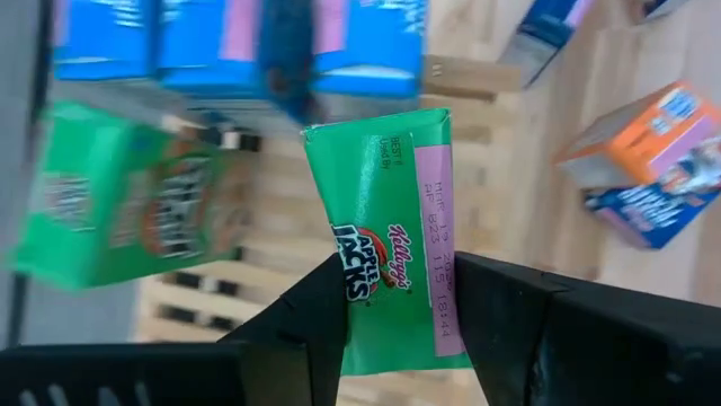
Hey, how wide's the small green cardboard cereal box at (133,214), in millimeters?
70 millimetres.
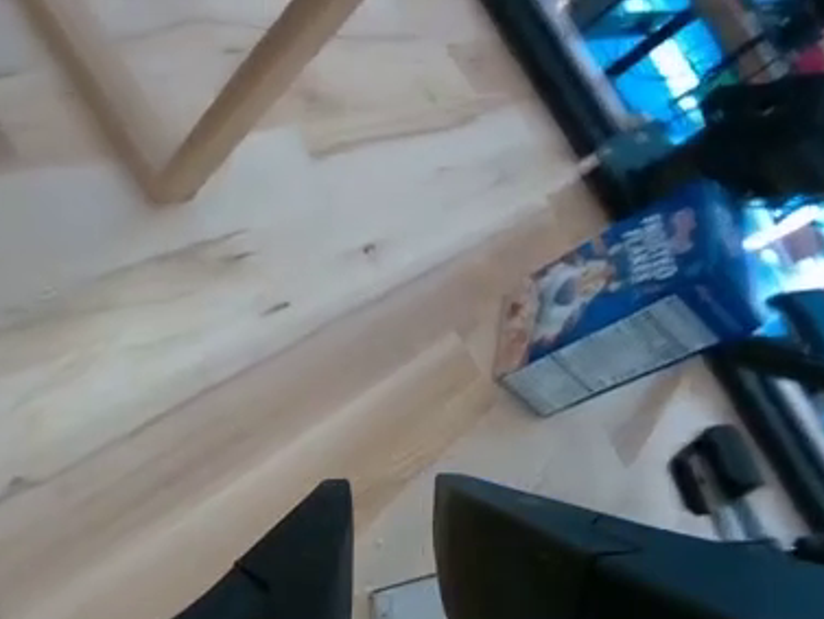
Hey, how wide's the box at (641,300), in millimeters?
75 millimetres.
